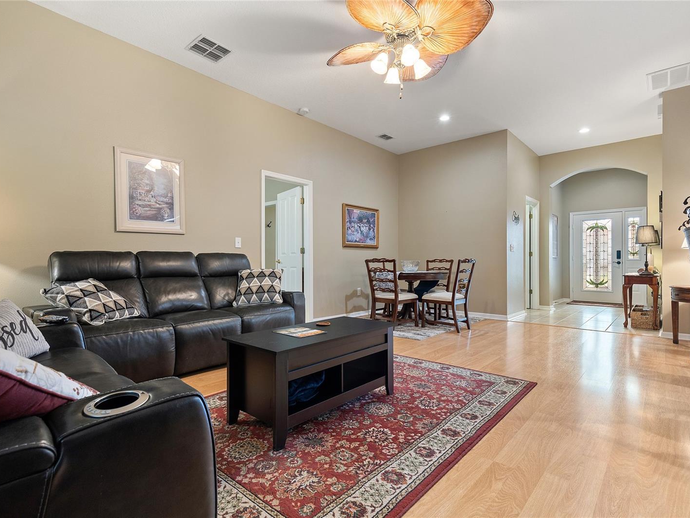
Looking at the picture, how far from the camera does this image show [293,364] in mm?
1807

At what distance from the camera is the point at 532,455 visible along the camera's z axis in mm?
1696

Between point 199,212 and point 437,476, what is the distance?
11.1ft

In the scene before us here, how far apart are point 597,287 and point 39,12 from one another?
31.3 ft

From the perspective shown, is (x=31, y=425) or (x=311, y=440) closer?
(x=31, y=425)

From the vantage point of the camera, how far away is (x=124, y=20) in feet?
9.88

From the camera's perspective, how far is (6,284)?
2681 millimetres

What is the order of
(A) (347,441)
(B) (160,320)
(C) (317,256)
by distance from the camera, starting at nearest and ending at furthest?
(A) (347,441) → (B) (160,320) → (C) (317,256)

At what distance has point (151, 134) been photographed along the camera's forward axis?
351cm

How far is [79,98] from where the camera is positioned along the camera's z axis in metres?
3.06

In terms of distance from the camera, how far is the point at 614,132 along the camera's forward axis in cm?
560

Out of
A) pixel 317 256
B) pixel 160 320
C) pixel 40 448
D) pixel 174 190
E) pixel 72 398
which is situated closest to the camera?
pixel 40 448

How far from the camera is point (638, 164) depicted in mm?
5897

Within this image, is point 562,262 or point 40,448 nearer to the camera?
point 40,448

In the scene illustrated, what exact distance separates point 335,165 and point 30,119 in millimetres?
3603

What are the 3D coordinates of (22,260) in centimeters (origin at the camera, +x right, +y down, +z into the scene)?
(-248, 1, 277)

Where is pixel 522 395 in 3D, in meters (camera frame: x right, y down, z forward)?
(1.19, 0.91, 2.43)

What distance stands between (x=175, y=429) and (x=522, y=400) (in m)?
2.22

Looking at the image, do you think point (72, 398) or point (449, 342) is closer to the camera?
point (72, 398)

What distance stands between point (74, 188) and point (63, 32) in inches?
50.1

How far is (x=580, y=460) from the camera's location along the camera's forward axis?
1645mm

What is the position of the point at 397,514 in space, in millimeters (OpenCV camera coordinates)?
(189, 913, 1299)

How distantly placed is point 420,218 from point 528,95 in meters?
2.65
